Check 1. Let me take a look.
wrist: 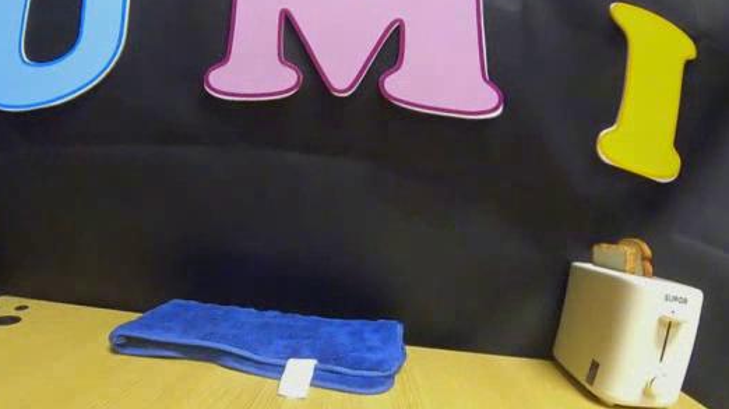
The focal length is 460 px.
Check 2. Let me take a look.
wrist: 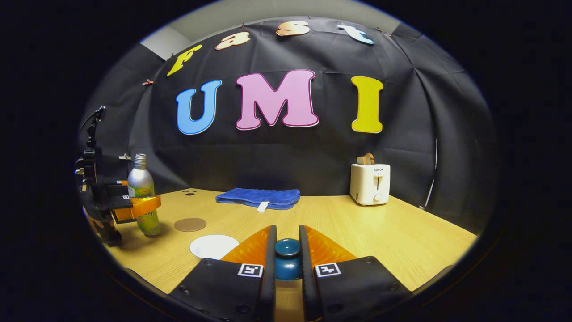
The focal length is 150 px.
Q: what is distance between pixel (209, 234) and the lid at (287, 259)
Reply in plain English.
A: Straight line: 11.2 inches.
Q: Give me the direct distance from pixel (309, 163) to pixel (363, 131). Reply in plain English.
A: About 12.0 inches, straight-line.
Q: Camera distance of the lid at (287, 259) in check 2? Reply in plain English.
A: Depth: 3.8 inches.
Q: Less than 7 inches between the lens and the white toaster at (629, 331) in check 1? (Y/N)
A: N
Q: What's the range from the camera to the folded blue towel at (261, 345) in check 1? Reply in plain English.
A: Approximately 19.4 inches.
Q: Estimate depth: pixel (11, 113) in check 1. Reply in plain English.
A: I'd say 20.4 inches.
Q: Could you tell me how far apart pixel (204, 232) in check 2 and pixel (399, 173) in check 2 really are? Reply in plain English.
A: 32.7 inches or so.
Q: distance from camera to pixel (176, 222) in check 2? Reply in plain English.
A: Roughly 11.6 inches from the viewpoint.
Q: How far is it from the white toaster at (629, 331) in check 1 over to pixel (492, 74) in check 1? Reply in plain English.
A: Roughly 15.2 inches in a straight line.
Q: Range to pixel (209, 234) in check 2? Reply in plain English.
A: Its depth is about 10.9 inches.
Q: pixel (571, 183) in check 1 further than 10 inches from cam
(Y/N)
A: Y
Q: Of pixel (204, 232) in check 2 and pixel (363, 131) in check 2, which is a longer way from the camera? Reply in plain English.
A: Pixel (363, 131) in check 2 is the farther one.
